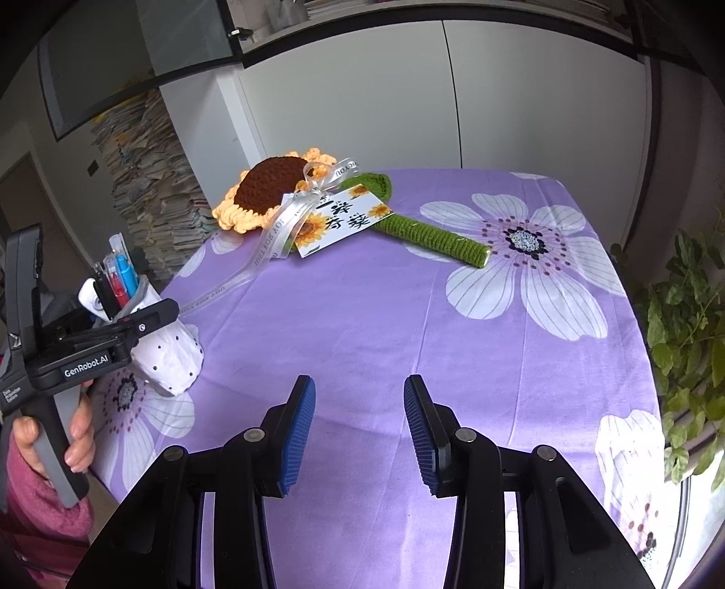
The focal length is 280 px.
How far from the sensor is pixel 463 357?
0.618 feet

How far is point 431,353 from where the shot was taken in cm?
19.7

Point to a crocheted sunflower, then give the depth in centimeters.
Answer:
(272, 190), 34.8 centimeters

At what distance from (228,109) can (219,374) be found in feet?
2.22

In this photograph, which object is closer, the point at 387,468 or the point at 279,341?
the point at 387,468

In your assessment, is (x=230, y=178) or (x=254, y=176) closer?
(x=254, y=176)

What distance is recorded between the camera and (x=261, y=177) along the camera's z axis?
350 millimetres

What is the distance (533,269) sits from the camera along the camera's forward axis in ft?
0.75

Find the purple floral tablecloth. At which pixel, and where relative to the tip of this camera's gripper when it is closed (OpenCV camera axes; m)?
(362, 317), offset (0.001, -0.030, 0.105)

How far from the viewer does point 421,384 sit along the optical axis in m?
0.11

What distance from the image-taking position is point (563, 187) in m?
0.32

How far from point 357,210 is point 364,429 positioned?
0.23m

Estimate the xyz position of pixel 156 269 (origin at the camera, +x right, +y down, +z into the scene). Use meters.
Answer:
(-1.246, -0.249, 1.369)

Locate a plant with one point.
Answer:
[688, 340]

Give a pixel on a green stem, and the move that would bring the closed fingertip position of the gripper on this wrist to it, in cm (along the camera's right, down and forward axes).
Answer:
(430, 236), offset (6.7, -10.8, 13.1)

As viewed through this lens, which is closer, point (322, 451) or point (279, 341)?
point (322, 451)

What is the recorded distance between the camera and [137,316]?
0.483 ft

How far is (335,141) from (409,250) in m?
0.50

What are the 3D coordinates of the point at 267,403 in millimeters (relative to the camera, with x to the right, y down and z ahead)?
(-70, 71, 194)

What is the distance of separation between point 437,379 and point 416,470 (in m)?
0.06

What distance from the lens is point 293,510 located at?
0.14 meters
